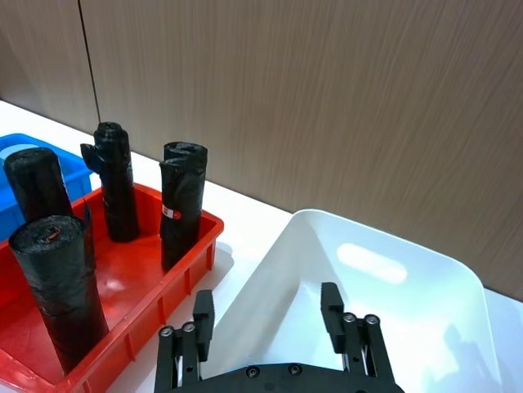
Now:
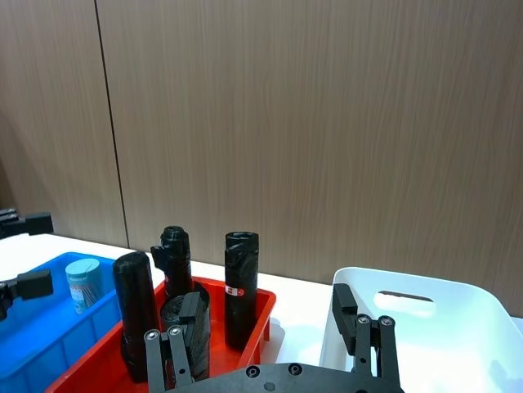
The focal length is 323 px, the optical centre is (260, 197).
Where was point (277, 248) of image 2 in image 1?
[254, 166]
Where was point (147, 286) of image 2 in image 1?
[54, 189]
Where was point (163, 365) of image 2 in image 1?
on the gripper
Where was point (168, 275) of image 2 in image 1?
[103, 180]
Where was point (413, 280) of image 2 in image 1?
[389, 240]
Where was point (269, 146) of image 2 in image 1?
[257, 35]
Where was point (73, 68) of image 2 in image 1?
out of view
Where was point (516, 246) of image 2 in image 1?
out of view
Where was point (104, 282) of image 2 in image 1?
hidden
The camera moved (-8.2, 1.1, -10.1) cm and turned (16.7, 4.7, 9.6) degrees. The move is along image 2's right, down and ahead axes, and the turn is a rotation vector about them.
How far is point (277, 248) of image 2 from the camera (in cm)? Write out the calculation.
In image 1: (254, 166)
Lens distortion: small
Corrected for the turn = (254, 166) rotated by (-16.7, -4.7, -9.6) degrees = (230, 265)
Disparity in x = 230 - 277 = -47 px
Pixels from centre = 230 - 260 = -30 px
Depth = (focal length · move right - pixels from centre · move ahead) / disparity = (323 · (-8.2) - (-30) · (-10.1)) / (-47) = (-2648.6 - 303) / (-47) = -2951.6 / (-47) = 62.8 cm
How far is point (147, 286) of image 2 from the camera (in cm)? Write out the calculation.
In image 1: (54, 189)
Lens distortion: small
Corrected for the turn = (54, 189) rotated by (-16.7, -4.7, -9.6) degrees = (12, 329)
Disparity in x = 12 - 147 = -135 px
Pixels from centre = 12 - 260 = -248 px
Depth = (focal length · move right - pixels from centre · move ahead) / disparity = (323 · (-8.2) - (-248) · (-10.1)) / (-135) = (-2648.6 - 2504.8) / (-135) = -5153.4 / (-135) = 38.2 cm
